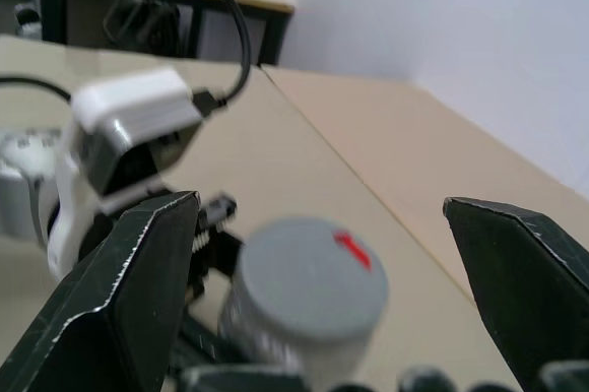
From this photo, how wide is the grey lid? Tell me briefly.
It's about 5.0 cm across.

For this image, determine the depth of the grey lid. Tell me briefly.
It's about 13.1 cm away.

